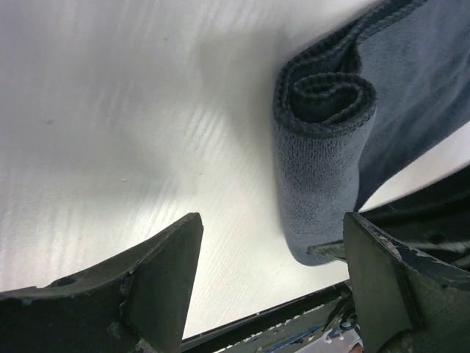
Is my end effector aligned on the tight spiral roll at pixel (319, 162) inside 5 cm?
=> Yes.
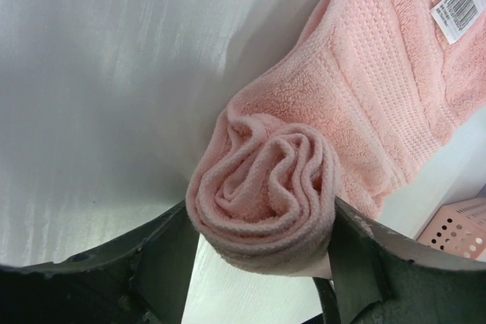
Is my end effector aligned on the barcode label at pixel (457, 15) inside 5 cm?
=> No.
